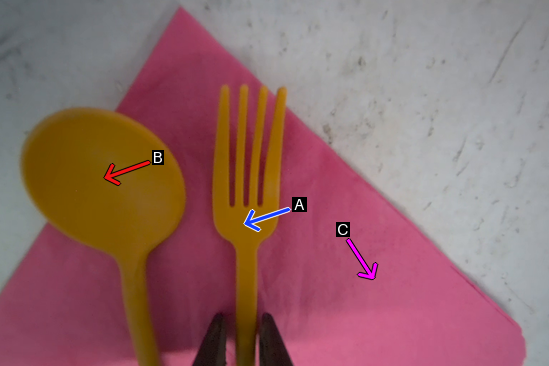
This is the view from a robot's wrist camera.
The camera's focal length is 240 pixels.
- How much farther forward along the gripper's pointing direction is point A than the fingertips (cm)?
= 0.8
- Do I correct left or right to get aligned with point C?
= right
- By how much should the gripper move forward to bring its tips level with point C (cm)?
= 1.0
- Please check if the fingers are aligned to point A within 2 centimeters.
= no
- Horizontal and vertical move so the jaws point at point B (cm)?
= left by 3.7, up by 6.2
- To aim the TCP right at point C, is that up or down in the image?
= up
